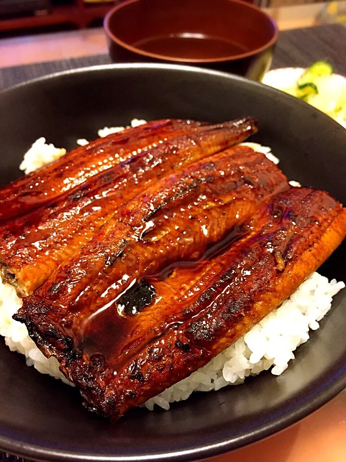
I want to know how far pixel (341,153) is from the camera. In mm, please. I'd estimate 298 mm.
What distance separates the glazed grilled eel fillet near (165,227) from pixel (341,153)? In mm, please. It comes to 98 mm.
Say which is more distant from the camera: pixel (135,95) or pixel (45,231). Pixel (135,95).
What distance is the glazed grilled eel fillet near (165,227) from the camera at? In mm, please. 256 mm or so.
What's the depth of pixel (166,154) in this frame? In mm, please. Somewhere near 290 mm.
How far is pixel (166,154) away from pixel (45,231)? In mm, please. About 68 mm.
